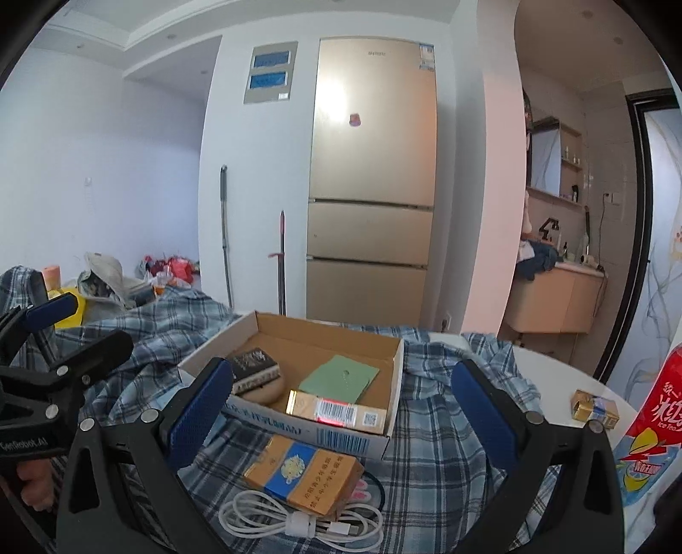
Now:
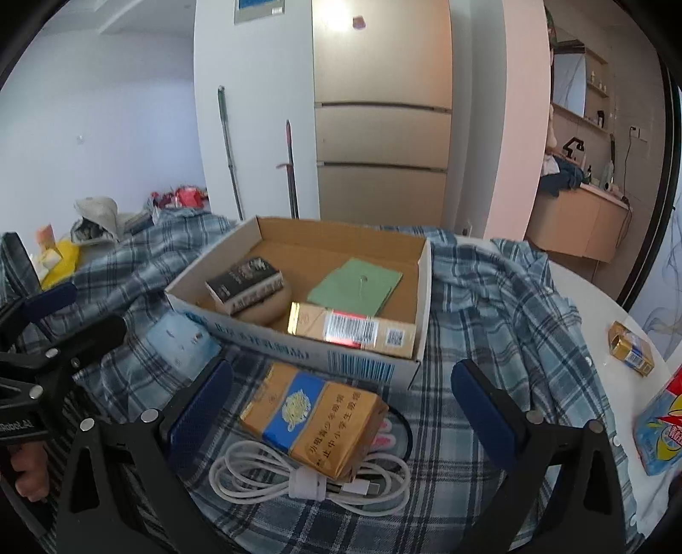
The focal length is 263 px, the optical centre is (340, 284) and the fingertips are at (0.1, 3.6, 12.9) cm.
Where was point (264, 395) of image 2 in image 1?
[266, 458]
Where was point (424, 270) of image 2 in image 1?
[397, 366]
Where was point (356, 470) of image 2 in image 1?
[339, 514]
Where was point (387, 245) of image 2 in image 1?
[367, 344]
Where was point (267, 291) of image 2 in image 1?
[266, 379]
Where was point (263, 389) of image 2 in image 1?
[264, 454]
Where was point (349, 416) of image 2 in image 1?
[335, 472]
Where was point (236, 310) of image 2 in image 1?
[240, 391]
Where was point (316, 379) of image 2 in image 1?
[309, 447]
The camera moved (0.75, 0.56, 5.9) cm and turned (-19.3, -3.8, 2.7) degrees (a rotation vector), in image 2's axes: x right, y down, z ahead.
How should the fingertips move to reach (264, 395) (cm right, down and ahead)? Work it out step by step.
Same point in image 1: (266, 458)
Lens distortion: too large to triangulate
Depth ~ 15.9 cm
Right of the camera ~ -5.0 cm
Down from the camera ~ 7.4 cm
Offset = (right, down, depth) - fingertips = (-5.0, 7.4, 15.9) - (0.1, 3.6, 12.9) = (-5.1, 3.8, 3.0) cm
If I closed now, would that point be between the fingertips? no
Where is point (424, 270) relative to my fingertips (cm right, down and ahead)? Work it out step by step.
Same point in image 1: (397, 366)
Lens distortion: too large to triangulate
Depth ~ 26.2 cm
Right of the camera ~ 8.8 cm
Down from the camera ~ -1.4 cm
Offset = (right, down, depth) - fingertips = (8.8, -1.4, 26.2) - (0.1, 3.6, 12.9) = (8.7, -5.0, 13.3) cm
If I closed now, would that point be between the fingertips? no
